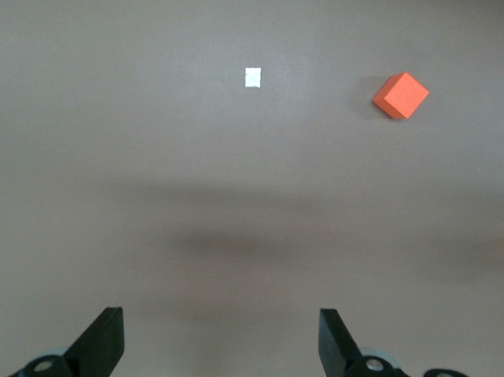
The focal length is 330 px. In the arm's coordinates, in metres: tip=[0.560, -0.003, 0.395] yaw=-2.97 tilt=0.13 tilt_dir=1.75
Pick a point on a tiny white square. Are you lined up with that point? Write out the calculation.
Tiny white square: at (252, 79)
Where the gripper would land: (236, 174)
Offset right in the image ≈ 0.028 m
Offset up in the image ≈ 0.152 m
Image right, in the arm's axes = (cos(yaw), sin(yaw)) = (cos(-2.97), sin(-2.97)) = (-0.985, -0.171)
Image up, in the arm's axes = (-sin(yaw), cos(yaw)) = (0.171, -0.985)
Move = offset right × image right + offset up × image up = 0.028 × (-0.985, -0.171) + 0.152 × (0.171, -0.985) = (-0.002, -0.155) m
Goal = tip + move = (0.560, -0.003) + (-0.002, -0.155) = (0.558, -0.158) m
Length of the move = √((-0.002)² + (-0.155)²) = 0.155 m
Lined up (within 0.02 m)? 0.155 ≥ 0.02, so no
